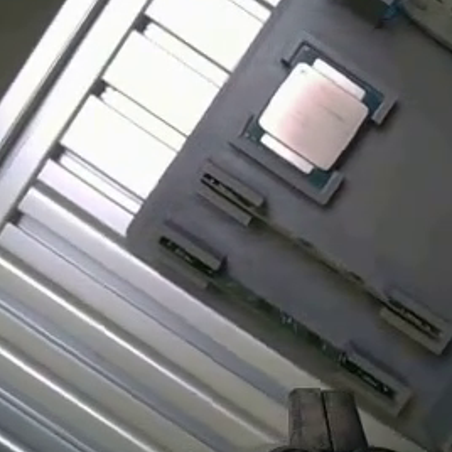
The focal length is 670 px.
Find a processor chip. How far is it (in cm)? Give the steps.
Position in the image: (312, 115)
Endpoints: (275, 94), (348, 143)
Span in pixels = √((348 - 275)² + (143 - 94)²) = 88 px
Actual span ≈ 4.2 cm
Distance = focal length · actual span / span in pixels = 670 · 4.2 / 88 = 32.0 cm
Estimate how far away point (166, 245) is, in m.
0.314
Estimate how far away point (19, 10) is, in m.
1.169
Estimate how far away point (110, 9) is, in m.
0.339
